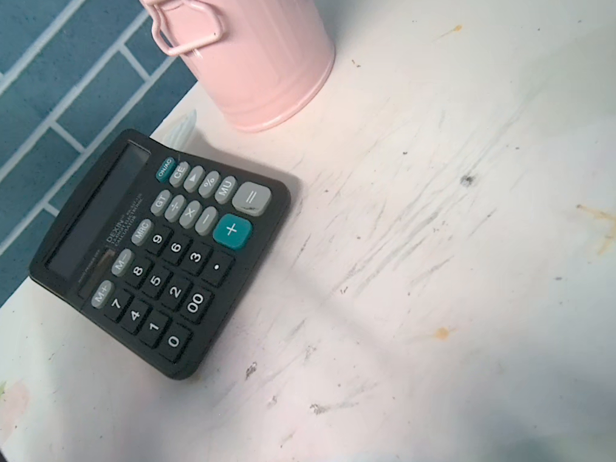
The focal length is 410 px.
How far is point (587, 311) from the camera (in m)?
0.149
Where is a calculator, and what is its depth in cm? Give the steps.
Pixel: (156, 243)
Endpoints: (104, 330), (207, 159)
Apparent size = √((207 − 104)² + (330 − 159)²) = 200 px
True size ≈ 11.5 cm
Depth = focal length × true size / apparent size = 410 × 11.5 / 200 = 23.6 cm
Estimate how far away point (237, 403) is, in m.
0.199
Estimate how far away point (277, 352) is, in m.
0.202
